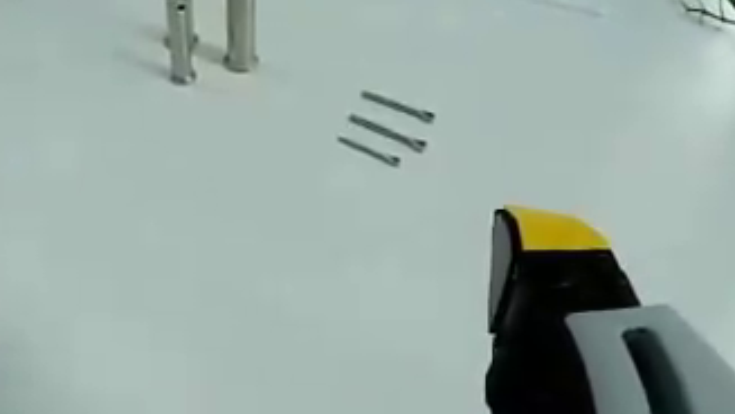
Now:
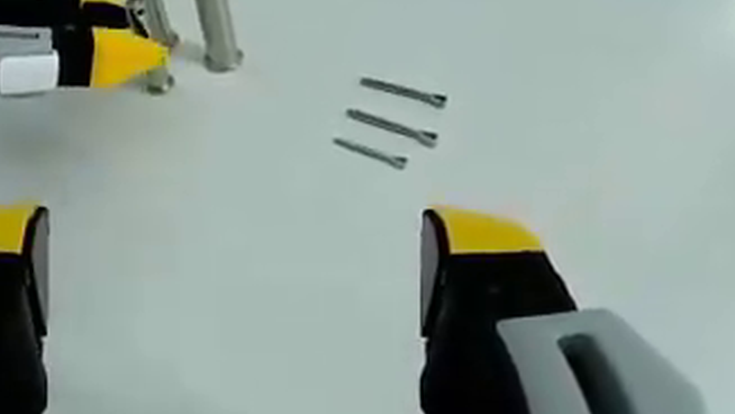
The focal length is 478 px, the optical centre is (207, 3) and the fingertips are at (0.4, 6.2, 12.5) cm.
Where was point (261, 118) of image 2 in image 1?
[275, 114]
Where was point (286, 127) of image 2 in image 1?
[294, 124]
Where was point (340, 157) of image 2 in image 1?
[343, 153]
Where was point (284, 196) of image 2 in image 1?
[294, 179]
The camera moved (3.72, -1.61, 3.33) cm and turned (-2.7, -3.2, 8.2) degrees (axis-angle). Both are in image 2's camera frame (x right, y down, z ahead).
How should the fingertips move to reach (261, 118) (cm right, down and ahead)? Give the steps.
Match in image 1: (275, 114)
Lens distortion: small
Corrected for the turn = (275, 114) rotated by (2.7, 3.2, -8.2) degrees = (315, 79)
Shift in x = 315 - 261 = 54 px
Pixels from centre = 315 - 207 = 108 px
Depth = (focal length · move right - pixels from centre · move ahead) / shift = (478 · 3.72 - 108 · 3.33) / 54 = (1778.16 - 359.64) / 54 = 1418.52 / 54 = 26.3 cm
Right of the camera = (x - centre x) · depth / focal length = (261 - 207) · 26.3 / 478 = 3.0 cm
Down from the camera = (y - centre y) · depth / focal length = (118 - 3) · 26.3 / 478 = 6.3 cm
Offset = (right, down, depth) - fingertips = (3.0, 6.3, 26.3) - (0.4, 6.2, 12.5) = (2.6, 0.1, 13.8) cm
Between the fingers? no
